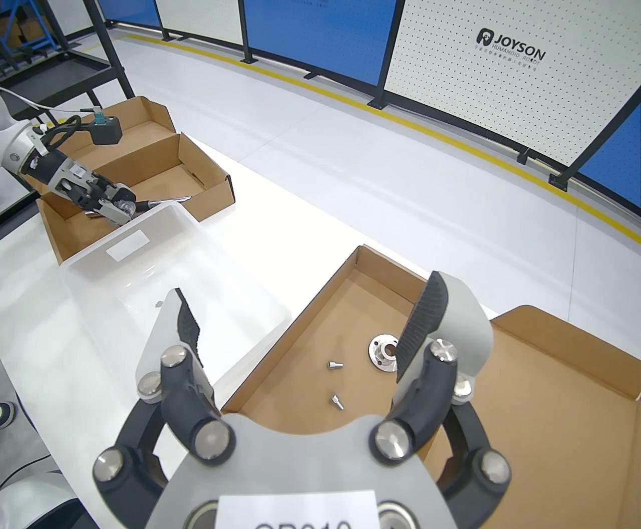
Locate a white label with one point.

(299, 511)

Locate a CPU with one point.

No CPU in view, so I can't say.

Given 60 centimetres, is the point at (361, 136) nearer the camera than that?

No

